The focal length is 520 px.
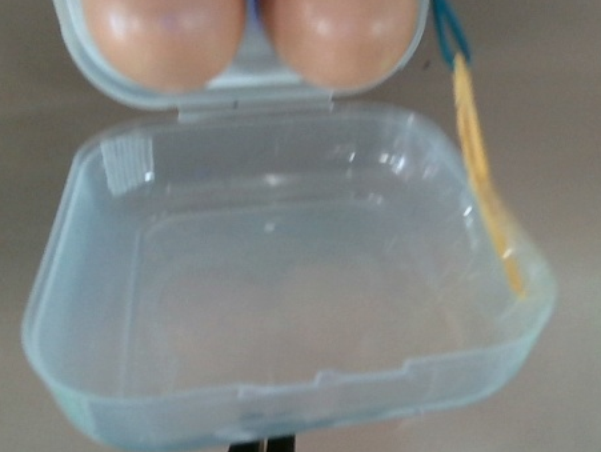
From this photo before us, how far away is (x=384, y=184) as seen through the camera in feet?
0.695

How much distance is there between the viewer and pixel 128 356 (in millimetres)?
188

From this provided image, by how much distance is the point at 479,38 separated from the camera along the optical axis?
7.83 inches

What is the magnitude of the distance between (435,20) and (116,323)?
0.524ft

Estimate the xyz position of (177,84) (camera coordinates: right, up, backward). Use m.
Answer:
(-0.033, 0.038, -0.142)

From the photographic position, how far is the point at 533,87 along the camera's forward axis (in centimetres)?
21.7

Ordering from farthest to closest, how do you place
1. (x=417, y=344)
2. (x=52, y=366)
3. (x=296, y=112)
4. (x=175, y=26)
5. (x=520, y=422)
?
(x=520, y=422) → (x=417, y=344) → (x=296, y=112) → (x=52, y=366) → (x=175, y=26)

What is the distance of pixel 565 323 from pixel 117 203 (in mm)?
299

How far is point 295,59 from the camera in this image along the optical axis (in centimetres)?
14.8

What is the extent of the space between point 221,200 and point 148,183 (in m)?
0.029

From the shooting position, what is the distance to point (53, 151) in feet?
0.644

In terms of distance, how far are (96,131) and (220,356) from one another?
0.099m

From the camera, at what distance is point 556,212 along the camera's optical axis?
27.1 cm

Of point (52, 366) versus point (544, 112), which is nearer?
point (52, 366)

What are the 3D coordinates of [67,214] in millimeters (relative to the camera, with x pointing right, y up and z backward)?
(-79, 4, -175)

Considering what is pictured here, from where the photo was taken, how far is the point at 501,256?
16.9 cm

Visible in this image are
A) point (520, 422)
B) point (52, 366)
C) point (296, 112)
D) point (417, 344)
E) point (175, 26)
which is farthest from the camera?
point (520, 422)

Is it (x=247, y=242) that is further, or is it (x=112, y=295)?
(x=247, y=242)

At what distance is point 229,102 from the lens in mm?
177

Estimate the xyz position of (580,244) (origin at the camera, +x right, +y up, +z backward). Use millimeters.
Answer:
(159, -11, -292)

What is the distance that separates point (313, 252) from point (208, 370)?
0.210 ft

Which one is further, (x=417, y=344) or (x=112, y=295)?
(x=417, y=344)

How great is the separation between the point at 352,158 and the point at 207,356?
0.098 meters
